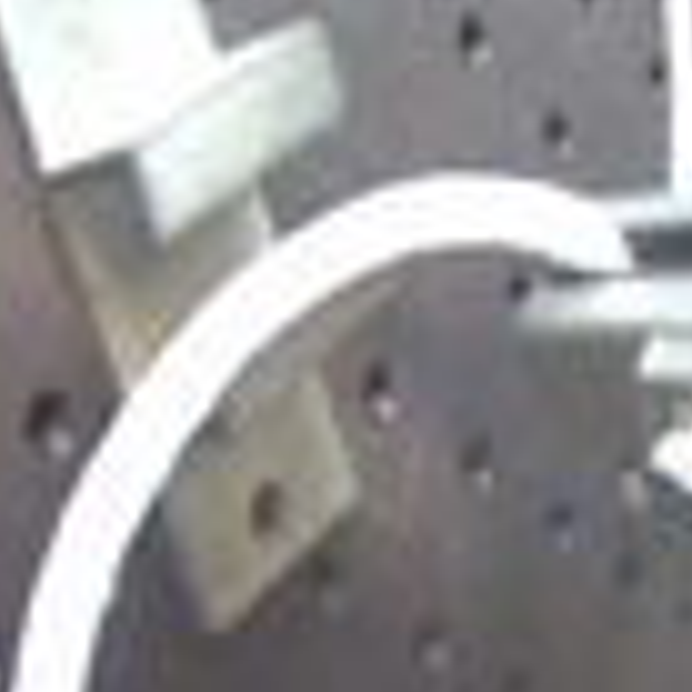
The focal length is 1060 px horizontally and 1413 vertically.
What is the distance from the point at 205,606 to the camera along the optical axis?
0.146m

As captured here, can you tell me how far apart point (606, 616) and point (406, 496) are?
0.059 metres

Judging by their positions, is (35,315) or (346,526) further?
(346,526)

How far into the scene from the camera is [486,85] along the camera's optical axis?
7.16 inches

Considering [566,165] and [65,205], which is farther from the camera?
[566,165]

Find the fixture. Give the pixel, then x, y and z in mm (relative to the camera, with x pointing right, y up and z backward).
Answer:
(165, 105), at (-21, 21, -119)

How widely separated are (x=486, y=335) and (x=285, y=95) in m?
0.071

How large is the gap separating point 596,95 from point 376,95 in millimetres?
56

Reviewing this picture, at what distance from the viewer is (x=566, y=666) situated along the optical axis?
19.8 cm

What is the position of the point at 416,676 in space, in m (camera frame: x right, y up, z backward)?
(0.012, -0.042, -0.174)

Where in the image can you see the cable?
[155,416]

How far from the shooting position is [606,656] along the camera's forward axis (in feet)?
0.675

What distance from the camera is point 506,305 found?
7.34 inches

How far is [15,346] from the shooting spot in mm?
131

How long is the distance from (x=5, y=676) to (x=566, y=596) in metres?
0.110

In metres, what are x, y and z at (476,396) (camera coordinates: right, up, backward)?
(0.023, -0.007, -0.182)

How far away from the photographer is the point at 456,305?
0.585 ft

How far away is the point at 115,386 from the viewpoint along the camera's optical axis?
5.48 inches
